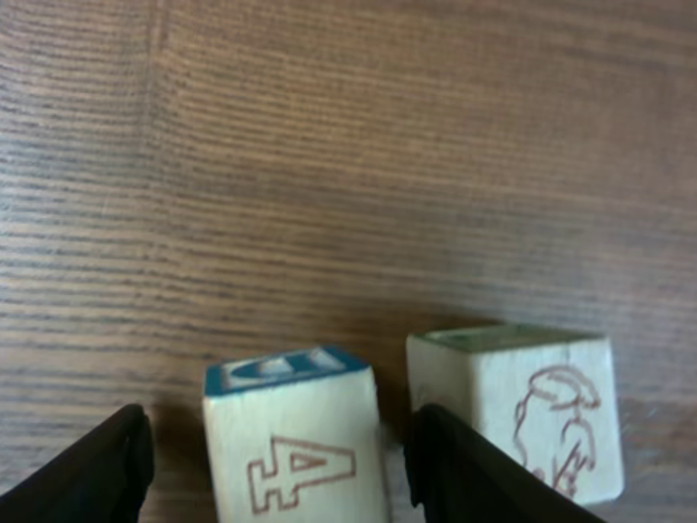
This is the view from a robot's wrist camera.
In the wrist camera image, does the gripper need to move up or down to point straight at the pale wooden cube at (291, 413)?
Up.

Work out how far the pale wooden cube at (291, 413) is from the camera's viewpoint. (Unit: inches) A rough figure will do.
3 inches.

